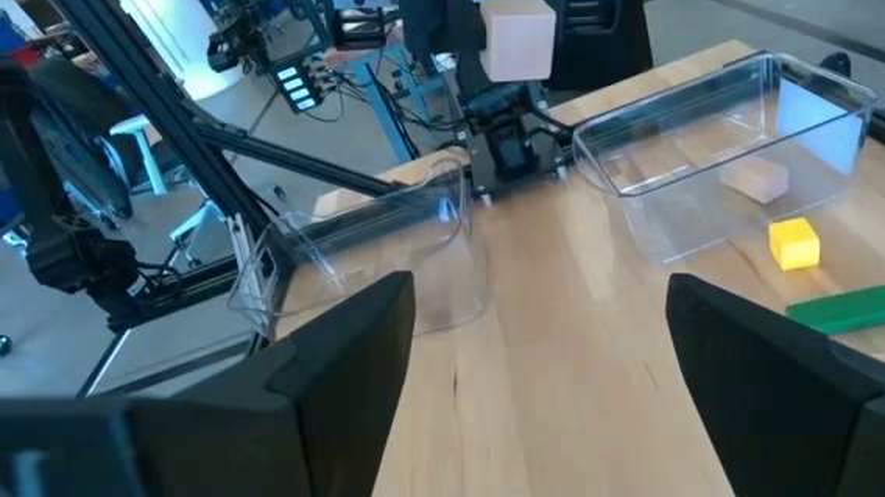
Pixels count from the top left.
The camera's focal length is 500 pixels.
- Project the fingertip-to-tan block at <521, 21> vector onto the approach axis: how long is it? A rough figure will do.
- ~8 inches
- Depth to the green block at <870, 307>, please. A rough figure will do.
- ~14 inches
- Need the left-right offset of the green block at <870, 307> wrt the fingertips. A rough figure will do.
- right by 10 inches
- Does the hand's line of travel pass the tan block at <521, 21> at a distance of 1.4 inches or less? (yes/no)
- no
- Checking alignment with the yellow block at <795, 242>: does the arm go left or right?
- right
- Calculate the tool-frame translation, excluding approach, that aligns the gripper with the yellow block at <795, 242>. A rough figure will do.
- right by 9 inches, down by 5 inches
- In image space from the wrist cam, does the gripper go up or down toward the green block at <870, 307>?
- down
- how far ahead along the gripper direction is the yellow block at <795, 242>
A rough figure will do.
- ~11 inches
